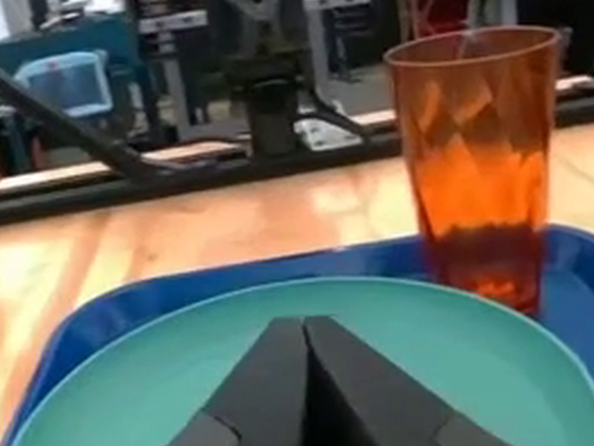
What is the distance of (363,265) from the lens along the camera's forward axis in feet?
1.694

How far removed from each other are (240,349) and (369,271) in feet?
0.475

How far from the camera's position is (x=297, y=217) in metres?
0.640

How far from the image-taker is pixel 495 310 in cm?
37.8

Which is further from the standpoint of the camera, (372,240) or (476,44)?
(372,240)

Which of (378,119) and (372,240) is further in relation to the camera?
(378,119)

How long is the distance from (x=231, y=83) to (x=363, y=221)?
0.708 ft

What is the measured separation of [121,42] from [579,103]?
1677 millimetres

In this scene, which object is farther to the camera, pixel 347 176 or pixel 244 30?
pixel 347 176

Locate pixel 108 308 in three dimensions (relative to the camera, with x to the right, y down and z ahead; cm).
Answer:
(-13.1, 5.9, 49.6)

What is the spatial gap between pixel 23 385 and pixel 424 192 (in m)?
0.272

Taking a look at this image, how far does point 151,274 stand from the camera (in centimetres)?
57.7

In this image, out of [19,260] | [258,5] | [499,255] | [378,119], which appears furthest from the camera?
[378,119]

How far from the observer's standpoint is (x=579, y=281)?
18.79 inches

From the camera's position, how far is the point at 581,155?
677 millimetres

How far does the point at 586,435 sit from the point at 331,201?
39.8cm

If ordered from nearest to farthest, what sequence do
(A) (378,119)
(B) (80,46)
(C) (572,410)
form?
(C) (572,410)
(A) (378,119)
(B) (80,46)

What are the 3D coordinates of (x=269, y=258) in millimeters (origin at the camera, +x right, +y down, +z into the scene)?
(-23, 27, 572)

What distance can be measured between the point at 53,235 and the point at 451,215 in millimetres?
420

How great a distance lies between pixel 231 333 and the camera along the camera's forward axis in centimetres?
40.6

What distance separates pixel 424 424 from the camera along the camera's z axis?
0.072 meters

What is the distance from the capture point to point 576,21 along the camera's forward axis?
366.8 cm

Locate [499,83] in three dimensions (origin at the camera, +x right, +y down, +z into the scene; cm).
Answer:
(10.0, -7.0, 37.6)
